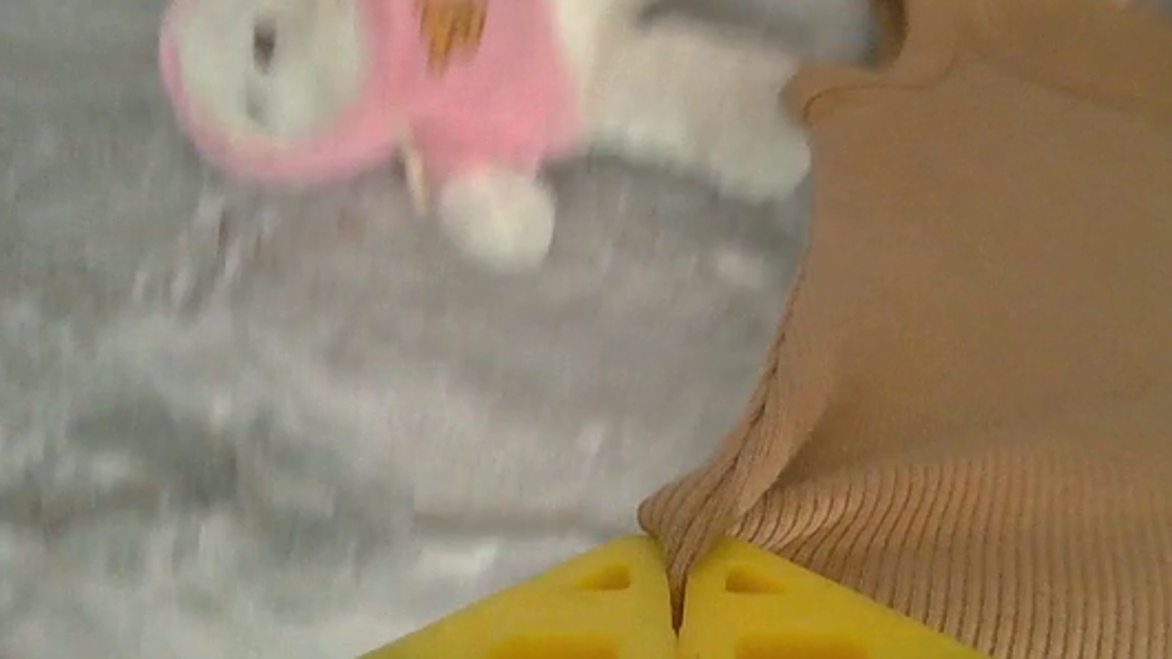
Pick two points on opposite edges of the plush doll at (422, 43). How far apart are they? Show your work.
Actual size ≈ 27.3 cm
Edges: (161, 69), (689, 17)
Size in the image = sqrt((689 - 161)^2 + (69 - 17)^2) = 531 px
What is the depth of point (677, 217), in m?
0.460
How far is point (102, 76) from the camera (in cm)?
47.0
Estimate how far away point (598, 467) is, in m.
0.412
